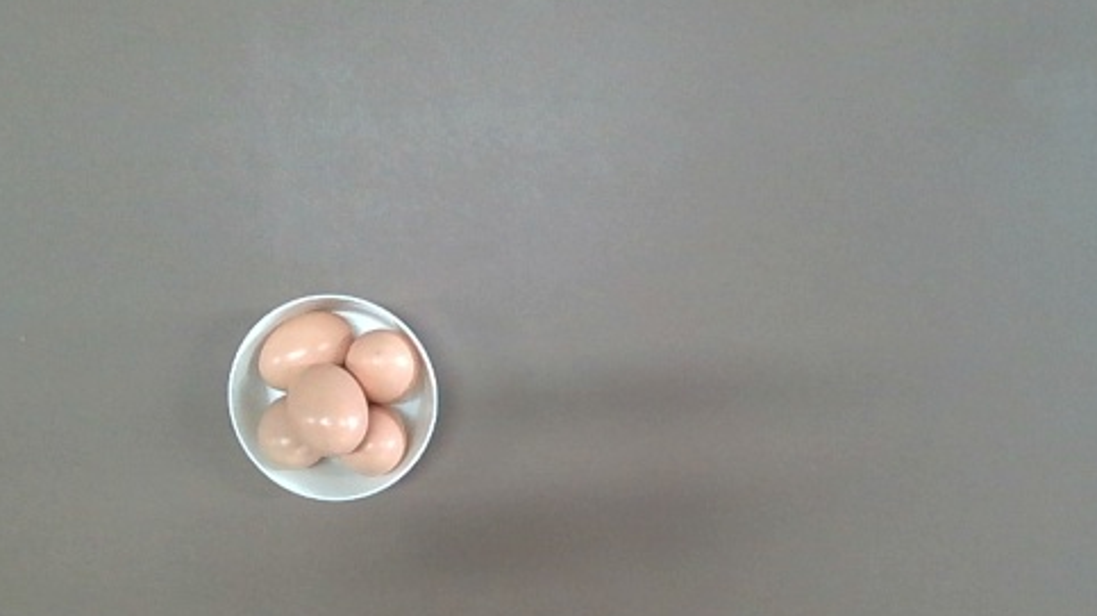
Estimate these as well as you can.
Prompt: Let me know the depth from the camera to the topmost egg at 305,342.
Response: ~19.8 inches.

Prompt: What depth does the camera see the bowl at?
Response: ~20.3 inches.

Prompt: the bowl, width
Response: ~4.8 inches.

